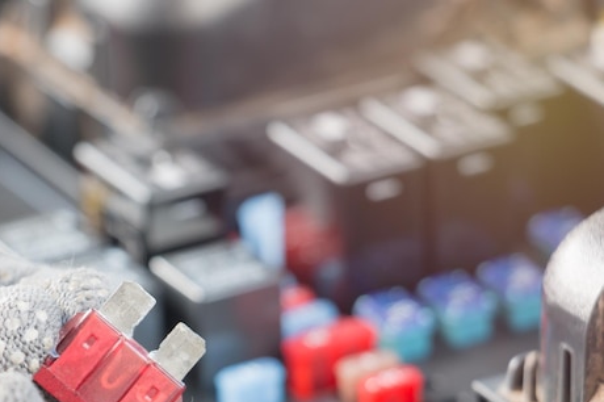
Q: What's the depth of the light blue fuse at 460,308 in this frame in cm? Use a full sentence.
A: Seen from the camera, the light blue fuse at 460,308 lies at a depth of 42.9 cm.
Q: Is it the blue fuse at 515,289 or the spot at pixel 113,290 that's closer to the camera? Use a full sentence.
A: Comparing how far the blue fuse at 515,289 and the spot at pixel 113,290 are from the camera, the nearer is the spot at pixel 113,290.
Q: Could you estimate how far the black electrical component at 360,197 is from the camera in cm? Use a full sentence.
A: From the viewpoint of this photo, the black electrical component at 360,197 is 42.9 cm away.
Q: Which object, the spot at pixel 574,373 or the spot at pixel 475,300, has more distance to the camera? Use a full sentence.
A: Out of the spot at pixel 574,373 and the spot at pixel 475,300, the one further from the camera is the spot at pixel 475,300.
